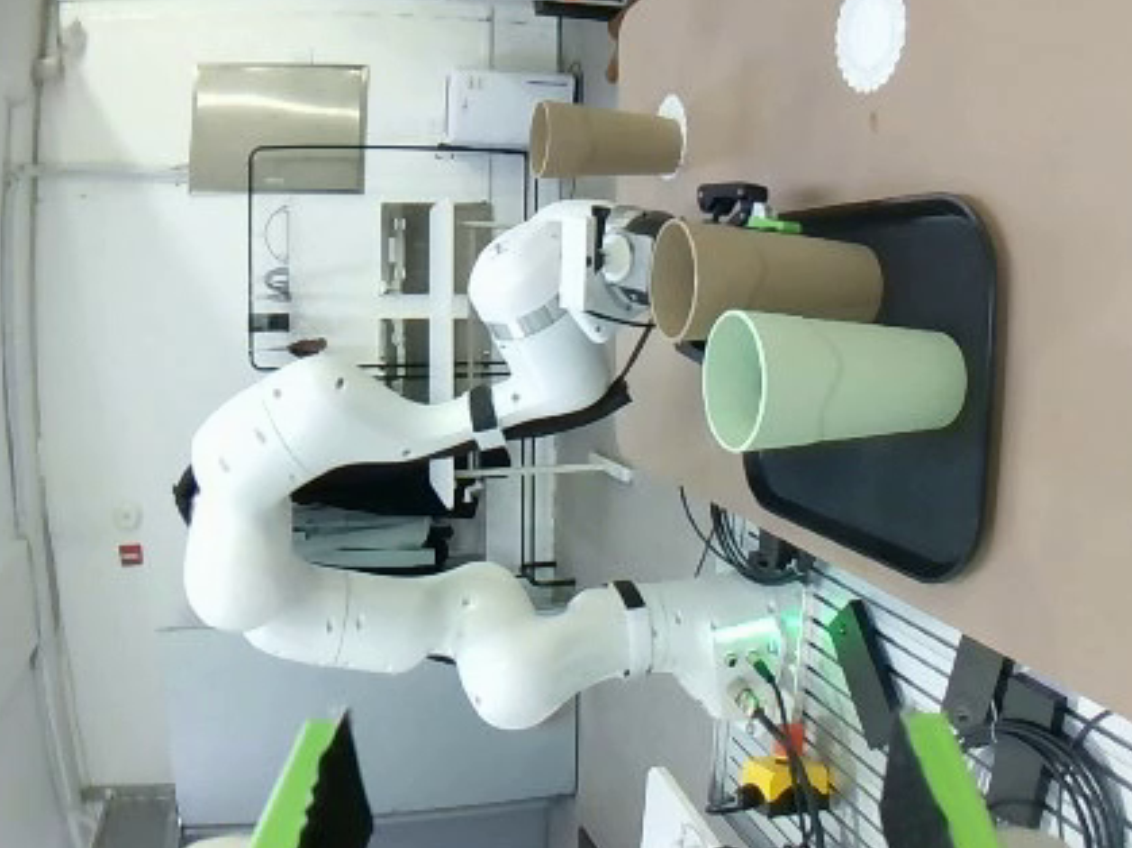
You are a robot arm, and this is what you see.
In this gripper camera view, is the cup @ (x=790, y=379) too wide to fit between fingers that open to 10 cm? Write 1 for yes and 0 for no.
0
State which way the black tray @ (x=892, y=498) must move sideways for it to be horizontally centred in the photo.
left
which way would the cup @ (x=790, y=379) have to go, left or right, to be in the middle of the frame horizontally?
left
